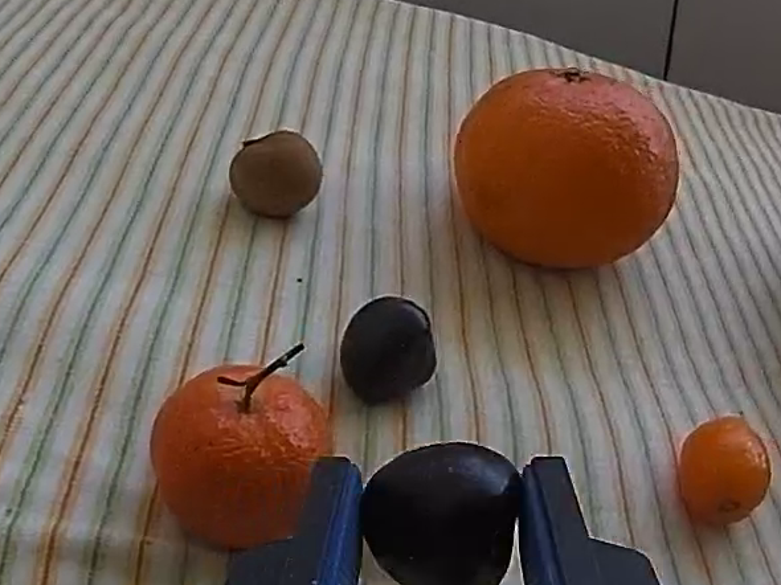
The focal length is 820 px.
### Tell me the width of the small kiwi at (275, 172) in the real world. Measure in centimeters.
2.8 cm

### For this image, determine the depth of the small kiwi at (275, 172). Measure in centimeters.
23.3 cm

